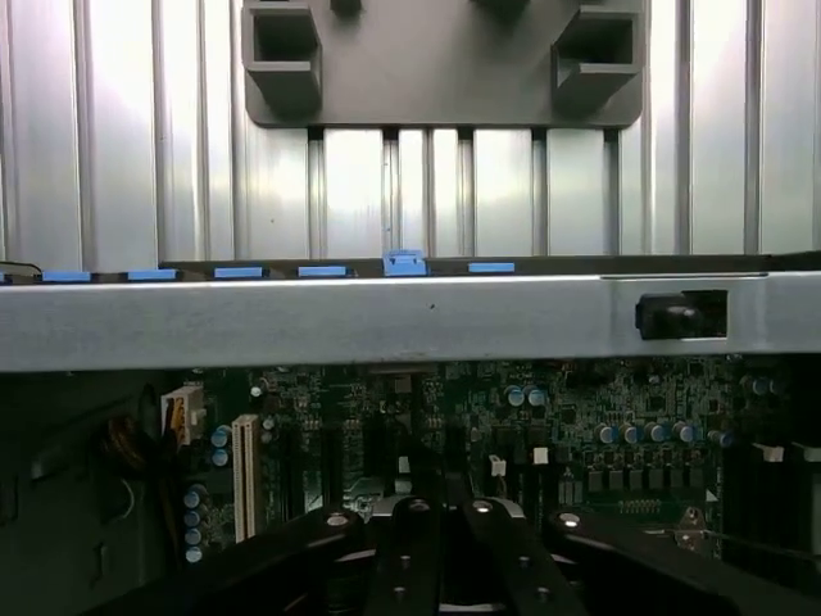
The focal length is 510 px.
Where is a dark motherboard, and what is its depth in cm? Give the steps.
Position in the image: (620, 436)
Endpoints: (184, 466), (740, 432)
Apparent size = sqrt((740 - 184)**2 + (466 - 432)**2) = 557 px
Actual size ~ 28.1 cm
Depth = focal length * actual size / apparent size = 510 * 28.1 / 557 = 25.7 cm
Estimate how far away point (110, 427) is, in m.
0.184
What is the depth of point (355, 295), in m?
0.100
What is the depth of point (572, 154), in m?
0.273
